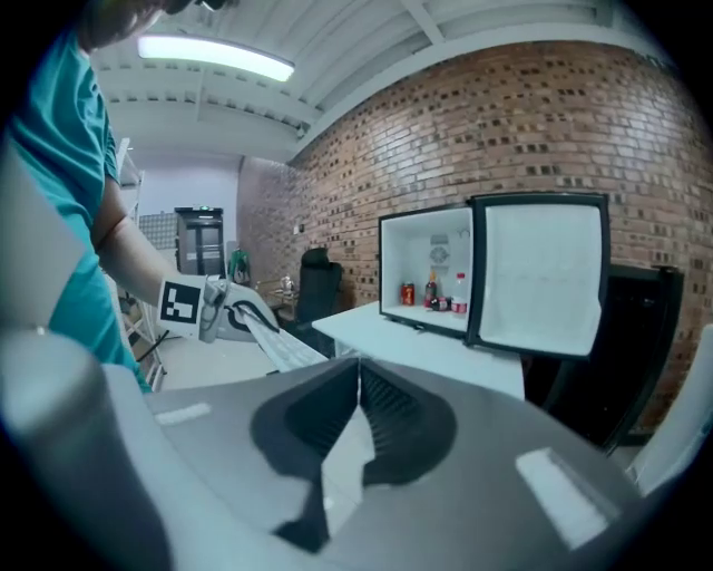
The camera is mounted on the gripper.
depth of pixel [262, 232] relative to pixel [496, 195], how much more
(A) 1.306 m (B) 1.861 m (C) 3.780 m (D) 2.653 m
D
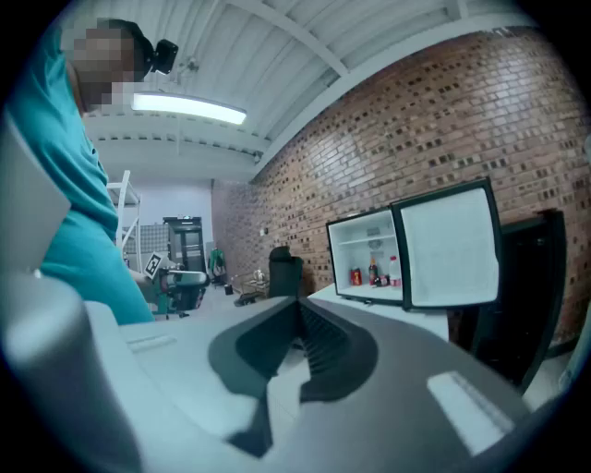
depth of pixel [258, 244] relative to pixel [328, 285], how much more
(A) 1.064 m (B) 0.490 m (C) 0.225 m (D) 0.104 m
A
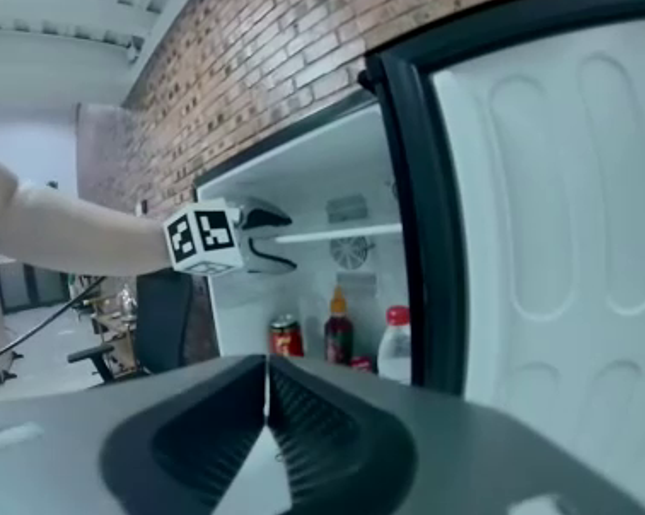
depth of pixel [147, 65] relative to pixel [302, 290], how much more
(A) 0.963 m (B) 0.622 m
B
